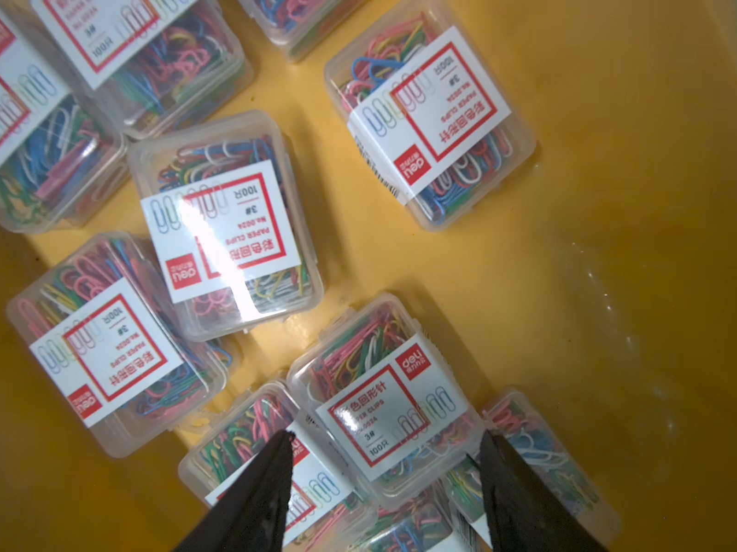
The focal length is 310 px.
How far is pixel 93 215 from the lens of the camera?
0.432 ft

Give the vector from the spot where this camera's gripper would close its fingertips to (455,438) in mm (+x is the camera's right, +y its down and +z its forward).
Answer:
(32, 12, 32)

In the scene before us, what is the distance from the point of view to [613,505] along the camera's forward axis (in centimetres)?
14.6

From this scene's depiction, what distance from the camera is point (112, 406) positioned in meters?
0.123

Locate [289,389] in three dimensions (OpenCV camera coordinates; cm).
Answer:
(-3.1, 4.2, 12.7)

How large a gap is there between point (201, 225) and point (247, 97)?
0.192ft

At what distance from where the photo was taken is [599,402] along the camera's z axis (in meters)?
0.149

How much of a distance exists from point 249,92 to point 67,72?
5.9 cm

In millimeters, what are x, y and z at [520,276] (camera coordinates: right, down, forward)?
(71, 0, 143)

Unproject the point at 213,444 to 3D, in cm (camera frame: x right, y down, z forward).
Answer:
(-6.1, 6.2, 12.6)

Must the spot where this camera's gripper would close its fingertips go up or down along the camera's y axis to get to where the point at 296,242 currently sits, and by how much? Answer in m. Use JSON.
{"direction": "up", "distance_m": 0.061}

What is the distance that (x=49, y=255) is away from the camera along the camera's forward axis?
5.42 inches

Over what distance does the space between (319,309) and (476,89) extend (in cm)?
10.4

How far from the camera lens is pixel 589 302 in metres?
0.142

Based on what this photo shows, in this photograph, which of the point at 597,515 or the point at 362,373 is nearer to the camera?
the point at 362,373

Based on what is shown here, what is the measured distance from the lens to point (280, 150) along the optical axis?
0.116m

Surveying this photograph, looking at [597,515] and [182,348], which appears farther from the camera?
[597,515]

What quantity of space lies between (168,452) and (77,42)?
0.498ft

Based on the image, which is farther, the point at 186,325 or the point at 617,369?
the point at 617,369

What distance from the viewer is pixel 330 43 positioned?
13.2 cm

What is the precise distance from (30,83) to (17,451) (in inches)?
4.64

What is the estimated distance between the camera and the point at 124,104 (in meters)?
0.113

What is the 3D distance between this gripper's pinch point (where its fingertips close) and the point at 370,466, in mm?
35

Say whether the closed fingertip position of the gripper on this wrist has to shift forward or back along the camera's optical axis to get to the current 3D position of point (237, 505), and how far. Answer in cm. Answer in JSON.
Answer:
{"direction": "back", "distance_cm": 2.6}

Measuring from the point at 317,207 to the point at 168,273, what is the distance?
6.2 centimetres
